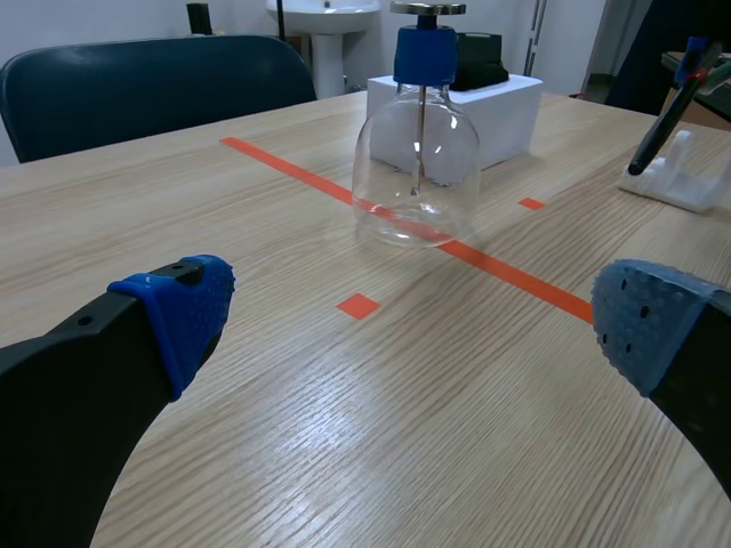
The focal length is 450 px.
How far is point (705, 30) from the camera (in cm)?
32.0
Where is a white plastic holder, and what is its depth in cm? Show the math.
Pixel: (664, 182)
Endpoints: (669, 203), (691, 133)
Span in pixels = sqrt((691 - 669)^2 + (203 - 133)^2) = 73 px
Actual span: about 6.3 cm
Depth = focal length * actual span / span in pixels = 450 * 6.3 / 73 = 38.8 cm
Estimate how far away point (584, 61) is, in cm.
243.8
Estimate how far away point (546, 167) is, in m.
0.48
